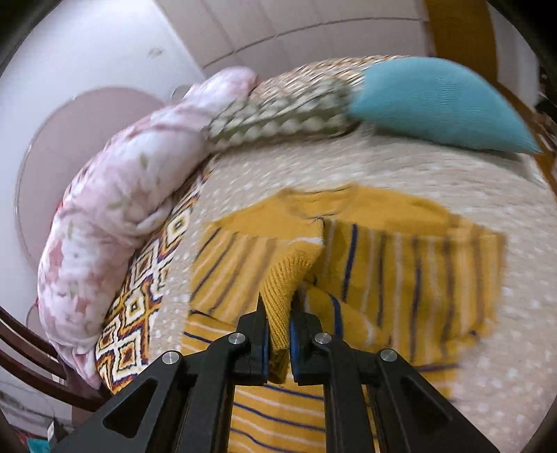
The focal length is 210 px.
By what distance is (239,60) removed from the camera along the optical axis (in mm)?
1552

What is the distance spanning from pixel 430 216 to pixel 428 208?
0.015m

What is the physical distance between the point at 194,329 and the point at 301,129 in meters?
0.448

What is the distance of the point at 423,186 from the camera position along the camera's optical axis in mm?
296

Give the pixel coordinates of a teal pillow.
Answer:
(439, 105)

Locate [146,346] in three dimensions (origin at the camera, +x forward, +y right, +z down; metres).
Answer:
(0.340, -0.261, 0.227)

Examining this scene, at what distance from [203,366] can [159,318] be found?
1.260 feet

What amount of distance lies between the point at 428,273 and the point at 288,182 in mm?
312

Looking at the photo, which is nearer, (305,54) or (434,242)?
(434,242)

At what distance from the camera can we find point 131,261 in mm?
523

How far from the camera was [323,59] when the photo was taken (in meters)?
1.406

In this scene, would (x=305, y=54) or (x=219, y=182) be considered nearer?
(x=219, y=182)

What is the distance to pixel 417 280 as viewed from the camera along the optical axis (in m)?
0.212

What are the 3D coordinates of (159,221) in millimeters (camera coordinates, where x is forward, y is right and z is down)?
(544, -324, -40)

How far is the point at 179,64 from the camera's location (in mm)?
1424

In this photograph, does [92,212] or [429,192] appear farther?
[92,212]

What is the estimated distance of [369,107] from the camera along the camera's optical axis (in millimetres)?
317

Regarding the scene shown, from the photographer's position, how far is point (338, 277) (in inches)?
9.97
